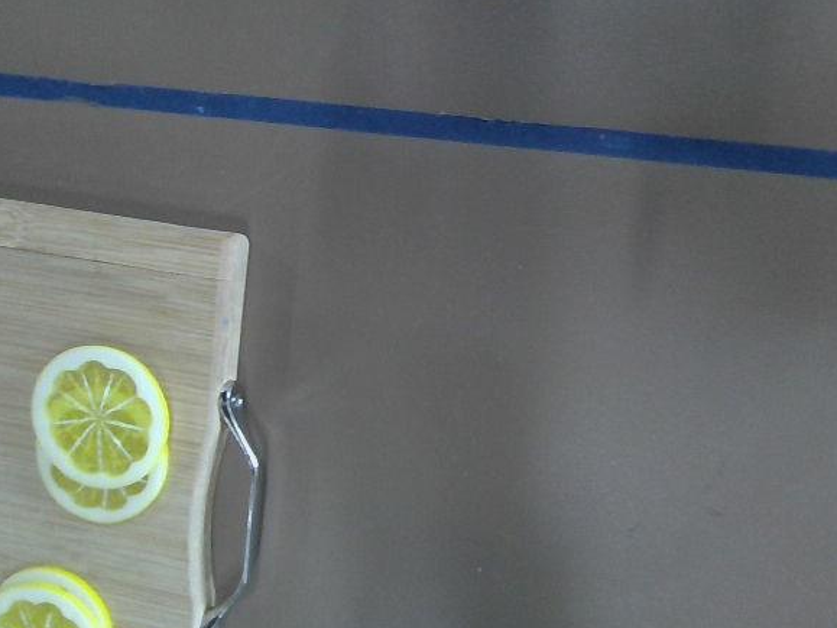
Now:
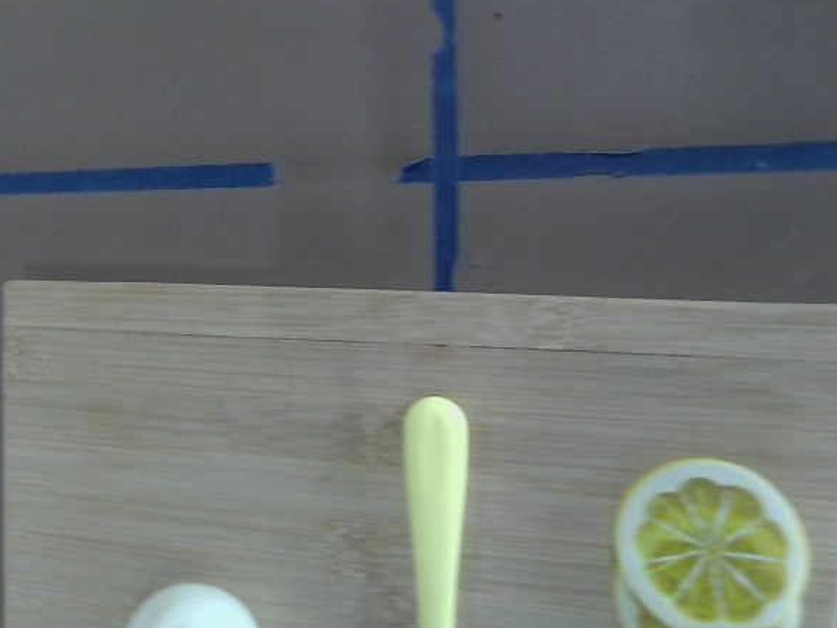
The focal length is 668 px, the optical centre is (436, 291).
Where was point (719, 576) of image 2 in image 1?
[102, 439]
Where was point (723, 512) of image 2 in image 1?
[108, 389]
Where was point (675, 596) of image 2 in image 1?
[71, 453]
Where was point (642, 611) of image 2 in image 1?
[50, 463]
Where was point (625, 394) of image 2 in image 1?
[57, 288]
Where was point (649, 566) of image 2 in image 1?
[55, 428]
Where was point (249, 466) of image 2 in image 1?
out of view
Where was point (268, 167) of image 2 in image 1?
out of view
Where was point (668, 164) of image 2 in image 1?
[130, 100]
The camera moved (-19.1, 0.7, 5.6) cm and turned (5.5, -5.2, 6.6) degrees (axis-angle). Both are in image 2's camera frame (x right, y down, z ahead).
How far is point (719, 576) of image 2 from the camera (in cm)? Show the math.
In image 1: (102, 439)
Lens distortion: small
With the camera's turn undone = (102, 439) rotated by (-5.5, 5.2, -6.6) degrees = (189, 535)
Parallax in x = 189 - 719 = -530 px
Pixels from centre = 189 - 436 = -247 px
Depth = (focal length * move right - pixels from centre * move ahead) / parallax = (668 * (-19.1) - (-247) * 5.6) / (-530) = (-12758.8 - (-1383.2)) / (-530) = -11375.6 / (-530) = 21.5 cm
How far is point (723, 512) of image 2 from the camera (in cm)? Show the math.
In image 1: (108, 389)
Lens distortion: small
With the camera's turn undone = (108, 389) rotated by (-5.5, 5.2, -6.6) degrees = (191, 484)
Parallax in x = 191 - 723 = -532 px
Pixels from centre = 191 - 436 = -245 px
Depth = (focal length * move right - pixels from centre * move ahead) / parallax = (668 * (-19.1) - (-245) * 5.6) / (-532) = (-12758.8 - (-1372)) / (-532) = -11386.8 / (-532) = 21.4 cm
